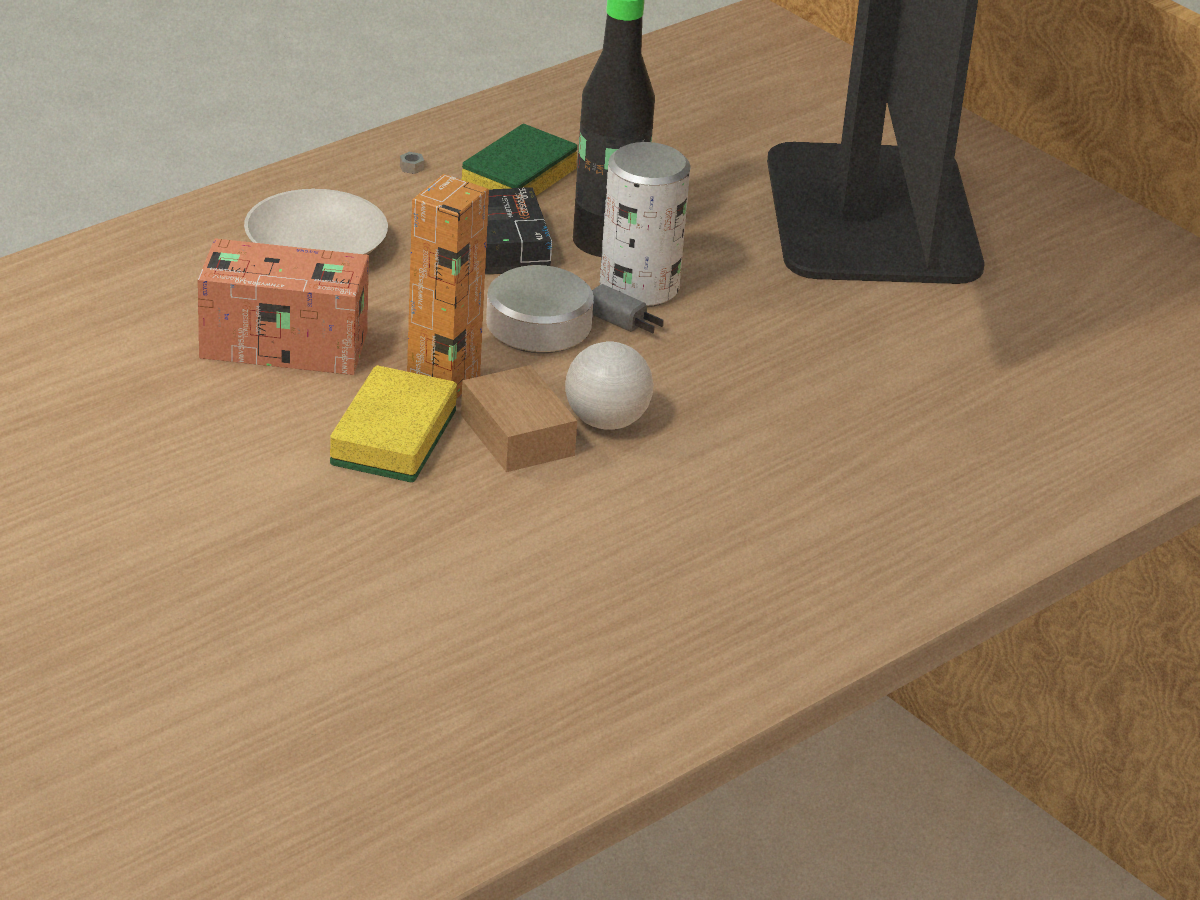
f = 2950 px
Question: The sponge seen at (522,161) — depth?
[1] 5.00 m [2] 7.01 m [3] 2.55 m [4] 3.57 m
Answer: [3] 2.55 m

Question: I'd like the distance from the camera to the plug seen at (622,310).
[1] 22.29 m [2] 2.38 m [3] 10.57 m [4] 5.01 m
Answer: [2] 2.38 m

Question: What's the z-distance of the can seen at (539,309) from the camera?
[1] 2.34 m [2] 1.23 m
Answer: [1] 2.34 m

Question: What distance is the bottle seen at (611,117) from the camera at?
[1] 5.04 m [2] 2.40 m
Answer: [2] 2.40 m

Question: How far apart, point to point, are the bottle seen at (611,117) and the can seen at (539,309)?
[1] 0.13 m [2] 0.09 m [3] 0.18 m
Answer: [3] 0.18 m

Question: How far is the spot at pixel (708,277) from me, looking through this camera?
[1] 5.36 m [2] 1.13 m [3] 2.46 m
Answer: [3] 2.46 m

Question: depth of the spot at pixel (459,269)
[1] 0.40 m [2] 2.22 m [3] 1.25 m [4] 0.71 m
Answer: [2] 2.22 m

